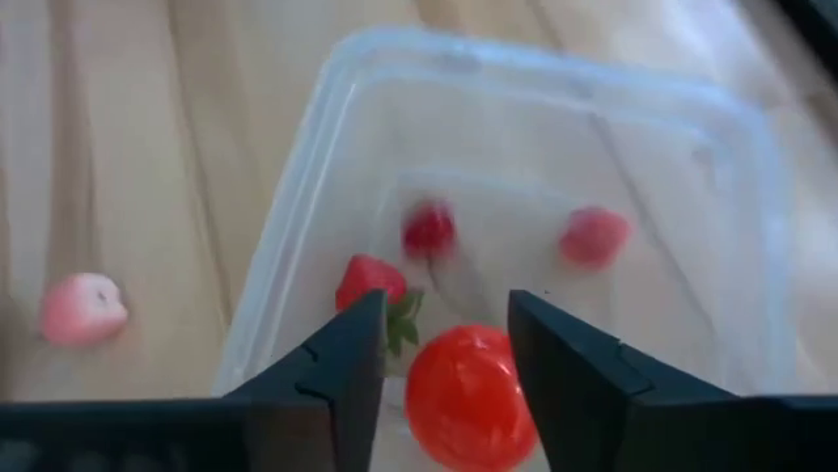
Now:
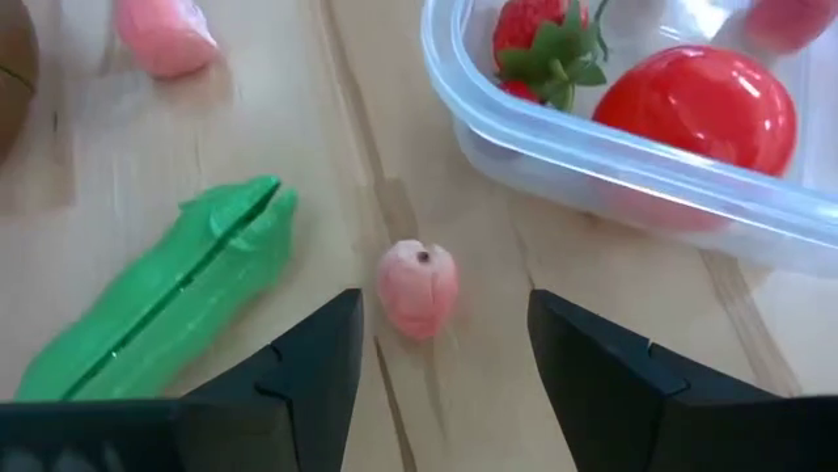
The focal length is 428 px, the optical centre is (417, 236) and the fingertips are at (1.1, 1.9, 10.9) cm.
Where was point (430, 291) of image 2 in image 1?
out of view
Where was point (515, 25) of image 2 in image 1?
[355, 284]
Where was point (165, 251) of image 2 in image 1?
out of view
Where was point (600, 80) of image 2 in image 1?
[415, 339]
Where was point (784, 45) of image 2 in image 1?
[590, 268]
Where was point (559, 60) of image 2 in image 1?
[386, 316]
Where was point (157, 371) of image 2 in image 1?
out of view
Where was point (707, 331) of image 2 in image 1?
out of view
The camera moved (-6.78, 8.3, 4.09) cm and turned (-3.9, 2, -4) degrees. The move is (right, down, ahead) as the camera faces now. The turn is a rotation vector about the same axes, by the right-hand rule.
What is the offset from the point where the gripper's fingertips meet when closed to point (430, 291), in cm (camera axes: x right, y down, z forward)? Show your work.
Same point in image 1: out of view, so can't triangulate
Depth by eye ≈ 13.1 cm
Right of the camera = (x - centre x) · depth / focal length = (430 - 417) · 13.1 / 428 = 0.4 cm
Down from the camera = (y - centre y) · depth / focal length = (291 - 236) · 13.1 / 428 = 1.7 cm
Offset = (right, down, depth) - fingertips = (0.4, 1.7, 13.1) - (1.1, 1.9, 10.9) = (-0.7, -0.2, 2.2) cm
Between the fingers? no
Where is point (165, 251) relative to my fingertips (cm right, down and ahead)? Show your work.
Same point in image 1: out of view, so can't triangulate
Depth by eye ≈ 11.6 cm
Right of the camera = (x - centre x) · depth / focal length = (165 - 417) · 11.6 / 428 = -6.8 cm
Down from the camera = (y - centre y) · depth / focal length = (251 - 236) · 11.6 / 428 = 0.4 cm
Offset = (right, down, depth) - fingertips = (-6.8, 0.4, 11.6) - (1.1, 1.9, 10.9) = (-7.9, -1.5, 0.7) cm
Between the fingers? no
